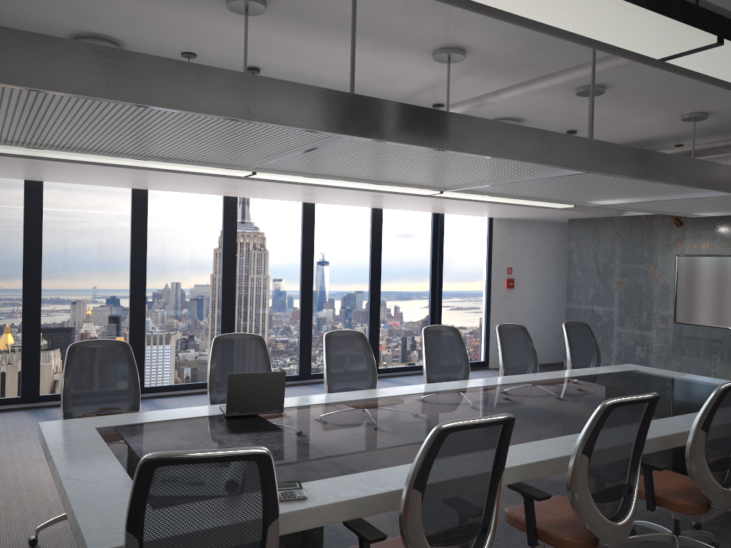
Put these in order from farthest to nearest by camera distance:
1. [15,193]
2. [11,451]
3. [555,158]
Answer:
1. [15,193]
2. [11,451]
3. [555,158]

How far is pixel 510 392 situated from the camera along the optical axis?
4967 millimetres

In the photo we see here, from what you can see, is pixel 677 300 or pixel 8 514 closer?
pixel 8 514

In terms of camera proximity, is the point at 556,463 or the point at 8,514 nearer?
the point at 556,463

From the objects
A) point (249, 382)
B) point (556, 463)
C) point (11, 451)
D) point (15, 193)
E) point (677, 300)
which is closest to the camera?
point (556, 463)

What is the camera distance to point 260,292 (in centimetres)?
859

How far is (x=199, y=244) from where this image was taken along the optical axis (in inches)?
320

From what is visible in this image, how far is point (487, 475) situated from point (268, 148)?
1.92 metres

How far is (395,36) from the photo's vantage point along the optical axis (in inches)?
177

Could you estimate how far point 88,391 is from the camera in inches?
161

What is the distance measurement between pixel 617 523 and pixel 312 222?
21.6 ft

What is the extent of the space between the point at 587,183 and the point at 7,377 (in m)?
6.38

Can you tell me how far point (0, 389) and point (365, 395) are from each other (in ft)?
15.3

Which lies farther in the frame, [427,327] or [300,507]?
[427,327]

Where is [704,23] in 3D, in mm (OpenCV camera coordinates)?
(1045, -772, 1953)

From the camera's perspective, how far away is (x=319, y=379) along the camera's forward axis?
9.05m

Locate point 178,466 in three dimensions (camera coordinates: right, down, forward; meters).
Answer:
(-0.57, 0.59, 1.94)

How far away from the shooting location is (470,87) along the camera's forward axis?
5750 millimetres

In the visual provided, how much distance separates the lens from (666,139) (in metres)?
7.80

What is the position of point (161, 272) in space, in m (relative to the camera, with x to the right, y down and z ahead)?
(-2.54, -0.01, 7.89)

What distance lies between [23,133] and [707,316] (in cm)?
814

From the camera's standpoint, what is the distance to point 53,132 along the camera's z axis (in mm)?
3019

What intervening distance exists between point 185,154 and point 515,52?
2.66 metres
